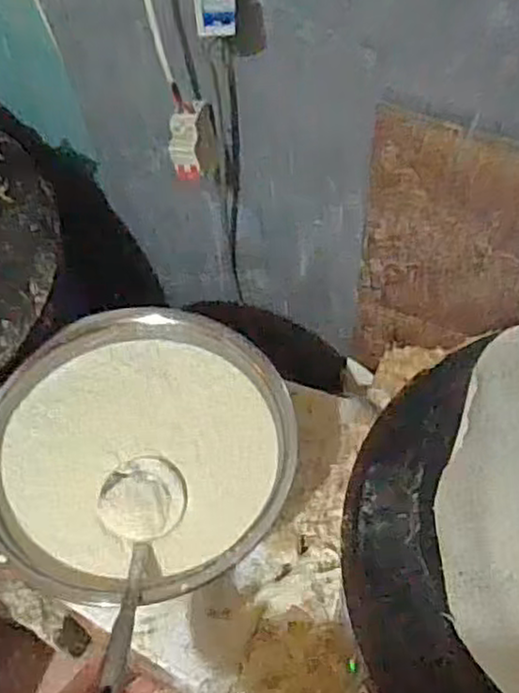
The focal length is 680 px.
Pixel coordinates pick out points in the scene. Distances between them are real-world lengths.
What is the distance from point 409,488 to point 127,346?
1.637ft

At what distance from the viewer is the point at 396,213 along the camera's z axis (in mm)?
921

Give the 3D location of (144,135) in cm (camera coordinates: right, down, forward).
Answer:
(-16.0, -28.2, 103.8)

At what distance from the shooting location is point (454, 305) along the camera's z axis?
99.3 centimetres

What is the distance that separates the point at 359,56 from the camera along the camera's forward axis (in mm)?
790

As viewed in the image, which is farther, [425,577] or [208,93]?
[208,93]

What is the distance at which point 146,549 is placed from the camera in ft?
2.68

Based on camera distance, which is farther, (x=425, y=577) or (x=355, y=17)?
(x=355, y=17)

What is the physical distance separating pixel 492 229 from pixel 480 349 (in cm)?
19.6

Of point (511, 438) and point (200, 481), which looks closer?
point (511, 438)

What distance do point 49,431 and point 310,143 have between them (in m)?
0.50

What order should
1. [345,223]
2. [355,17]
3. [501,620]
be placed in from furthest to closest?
1. [345,223]
2. [355,17]
3. [501,620]

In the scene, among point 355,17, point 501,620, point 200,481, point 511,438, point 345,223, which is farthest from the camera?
point 345,223

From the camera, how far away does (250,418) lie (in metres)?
0.91

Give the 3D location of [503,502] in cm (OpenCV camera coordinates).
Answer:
(23.1, 15.0, 61.9)

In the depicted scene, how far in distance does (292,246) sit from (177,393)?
0.30 metres

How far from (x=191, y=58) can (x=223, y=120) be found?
0.08m

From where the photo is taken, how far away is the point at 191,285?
4.085 feet

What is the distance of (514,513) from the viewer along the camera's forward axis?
2.023 ft

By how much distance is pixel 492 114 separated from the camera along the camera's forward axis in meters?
0.76

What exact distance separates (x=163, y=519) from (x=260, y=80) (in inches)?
21.27

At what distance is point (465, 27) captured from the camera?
71.7 cm

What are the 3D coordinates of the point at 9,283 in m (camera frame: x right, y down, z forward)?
(-0.323, -0.072, 0.930)
